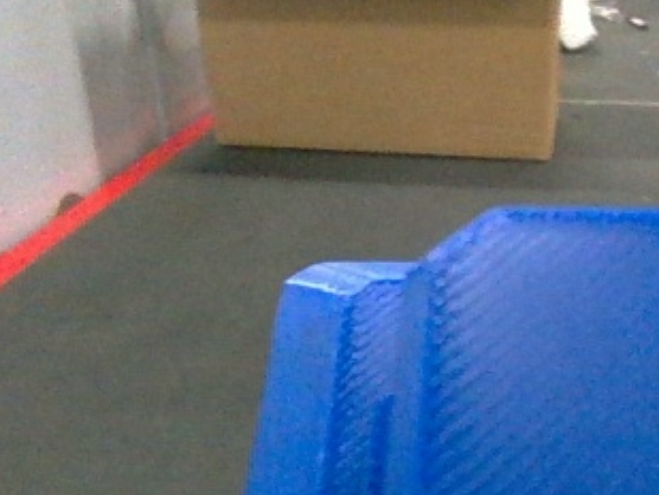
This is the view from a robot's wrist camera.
- larger camera distance point (43, 368) or point (553, 265): point (43, 368)
- foreground pick, point (478, 167) vs point (374, 344): point (374, 344)
- dist point (374, 344) to point (246, 237): 85.5 cm
- camera distance difference point (205, 171) vs point (246, 237): 22.4 cm
- point (564, 434) depth value: 6.6 cm
- point (43, 368)–point (205, 171) distance: 50.4 cm
